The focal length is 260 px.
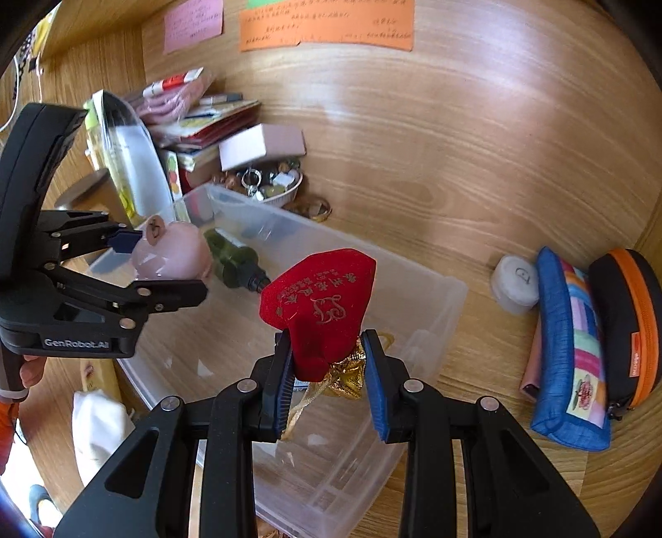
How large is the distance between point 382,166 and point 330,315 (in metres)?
0.207

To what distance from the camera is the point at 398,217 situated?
286mm

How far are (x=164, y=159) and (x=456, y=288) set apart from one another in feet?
1.045

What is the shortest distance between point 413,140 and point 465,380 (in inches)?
8.96

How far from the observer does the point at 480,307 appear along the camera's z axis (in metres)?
0.226

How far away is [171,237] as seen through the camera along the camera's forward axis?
141mm

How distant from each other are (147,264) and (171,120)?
203mm

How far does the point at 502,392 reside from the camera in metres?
0.164

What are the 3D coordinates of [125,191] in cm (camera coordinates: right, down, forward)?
(-33.1, -13.7, 30.7)

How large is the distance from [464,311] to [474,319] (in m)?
0.013

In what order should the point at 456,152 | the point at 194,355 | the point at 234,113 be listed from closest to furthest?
the point at 194,355
the point at 456,152
the point at 234,113

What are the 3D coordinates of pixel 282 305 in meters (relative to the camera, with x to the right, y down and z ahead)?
(-0.020, 0.014, 0.113)

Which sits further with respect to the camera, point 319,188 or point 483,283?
point 319,188

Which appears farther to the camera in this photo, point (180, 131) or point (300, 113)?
point (300, 113)

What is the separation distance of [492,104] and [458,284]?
175 mm

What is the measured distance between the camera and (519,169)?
0.180 m

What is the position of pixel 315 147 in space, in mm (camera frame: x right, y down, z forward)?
(-14, -151, 275)

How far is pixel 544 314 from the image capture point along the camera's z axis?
0.549ft

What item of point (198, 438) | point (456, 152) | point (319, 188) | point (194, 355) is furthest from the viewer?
point (319, 188)

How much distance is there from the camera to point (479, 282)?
247mm

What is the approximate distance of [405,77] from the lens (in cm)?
17.8

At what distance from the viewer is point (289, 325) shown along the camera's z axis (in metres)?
0.105

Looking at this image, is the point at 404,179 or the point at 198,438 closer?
the point at 198,438
